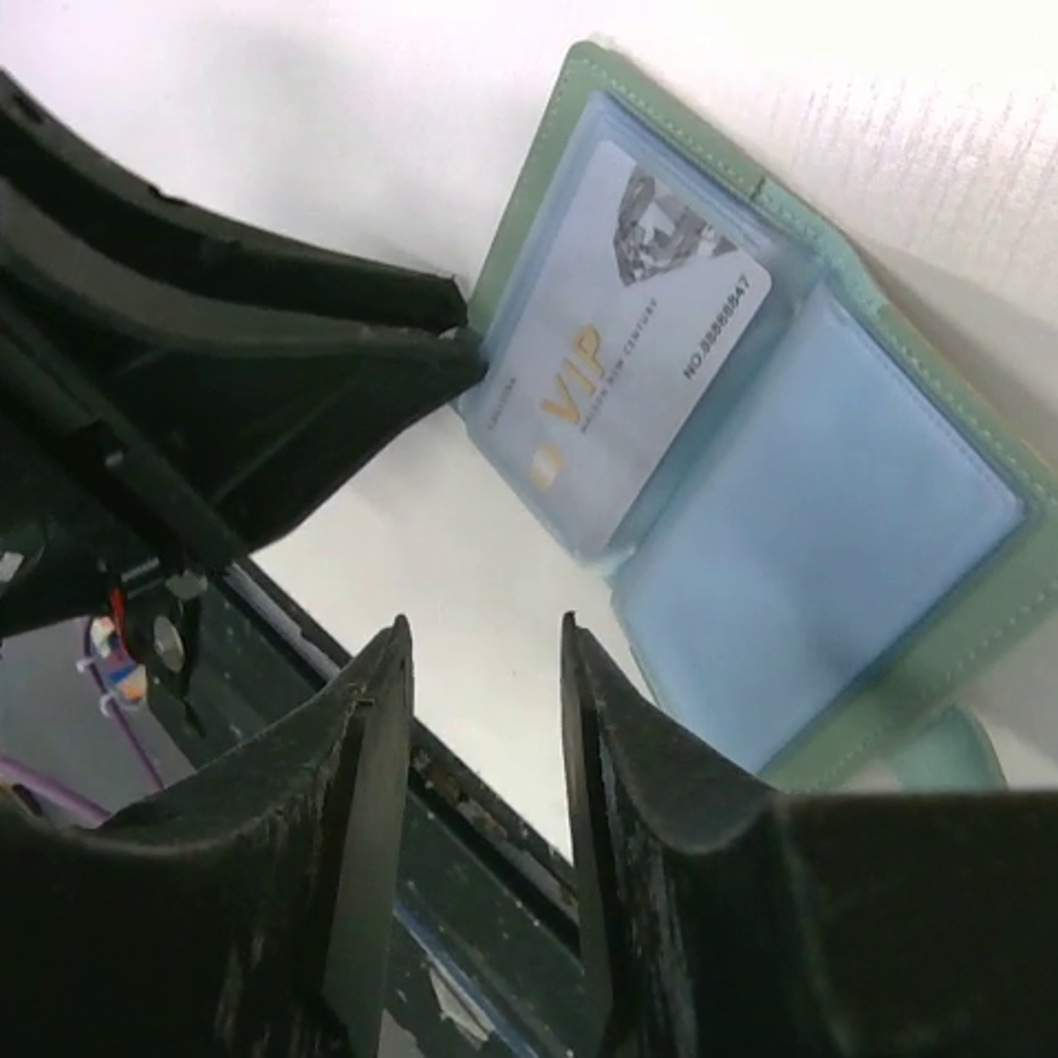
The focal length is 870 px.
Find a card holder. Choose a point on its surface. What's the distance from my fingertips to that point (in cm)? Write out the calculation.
Where the fingertips would meet: pixel (486, 648), depth ~ 14.9 cm
Card holder: pixel (821, 534), depth ~ 17.2 cm
Forward = object depth - fingertip depth = 17.2 - 14.9 = 2.3 cm
Right of the fingertips ~ 6.6 cm
Down from the fingertips ~ -2.0 cm
Total distance = sqrt(forward**2 + right**2 + down**2) = sqrt(2.3**2 + 6.6**2 + (-2.0)**2) = 7.3 cm
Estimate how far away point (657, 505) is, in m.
0.205
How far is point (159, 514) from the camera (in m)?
0.199
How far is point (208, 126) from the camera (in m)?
0.318
